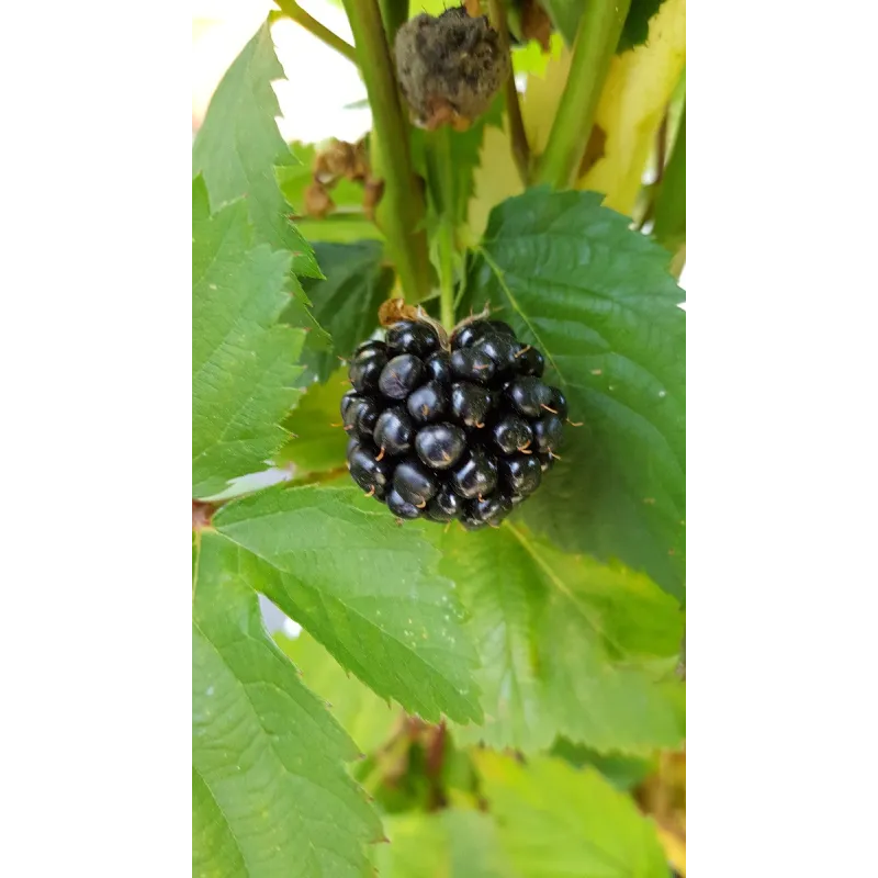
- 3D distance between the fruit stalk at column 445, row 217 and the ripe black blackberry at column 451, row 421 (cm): 3.4
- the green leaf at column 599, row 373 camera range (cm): 13.8
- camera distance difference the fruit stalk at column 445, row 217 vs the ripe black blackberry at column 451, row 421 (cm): 2.2
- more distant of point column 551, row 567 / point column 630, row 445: point column 551, row 567
